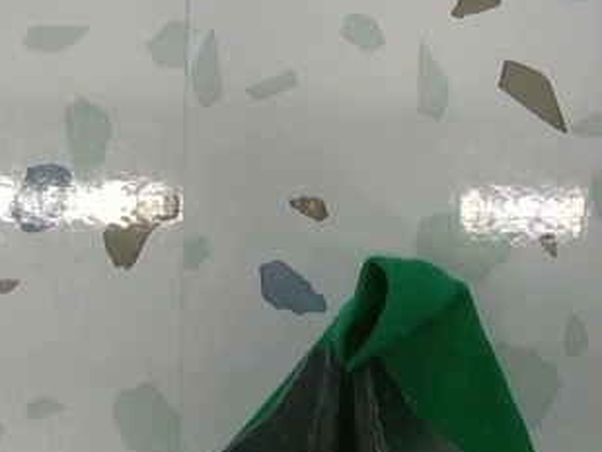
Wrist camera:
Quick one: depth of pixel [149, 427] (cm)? 16.6
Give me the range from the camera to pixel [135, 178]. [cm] 16.6
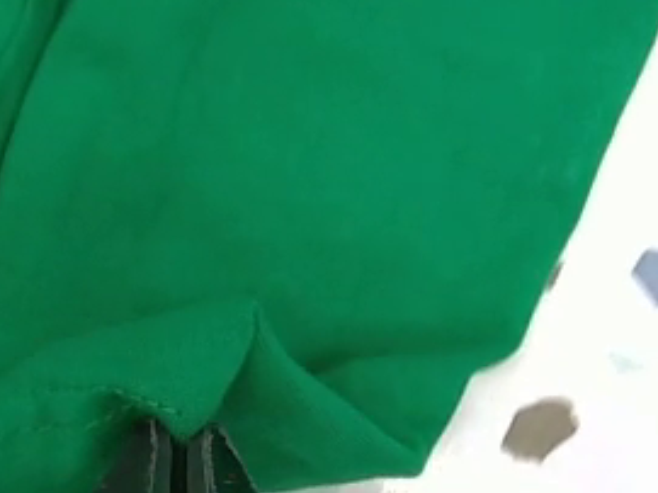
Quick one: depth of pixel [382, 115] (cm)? 19.6
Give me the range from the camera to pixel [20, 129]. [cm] 18.9
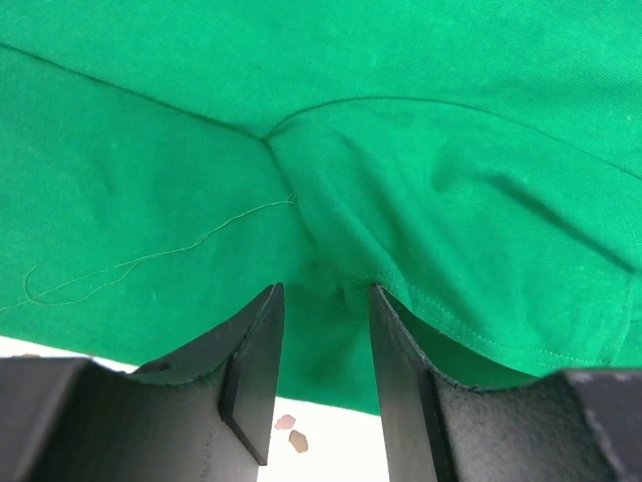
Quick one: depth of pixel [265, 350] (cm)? 10.5
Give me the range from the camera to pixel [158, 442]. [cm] 4.9
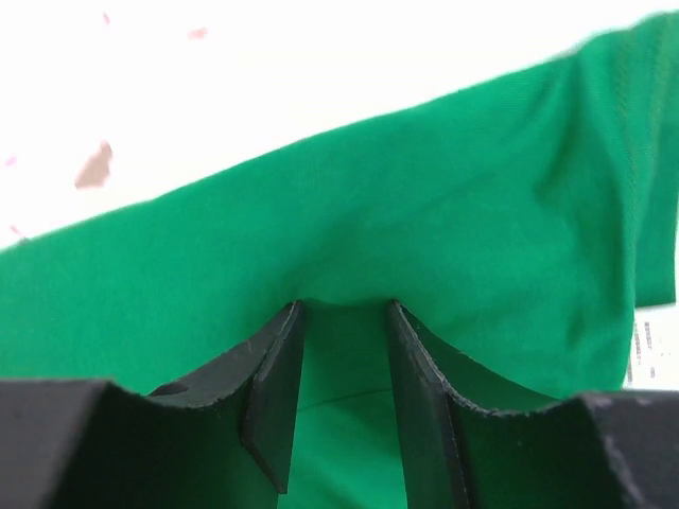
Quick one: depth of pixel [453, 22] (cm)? 13.0
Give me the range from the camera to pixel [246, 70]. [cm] 13.7
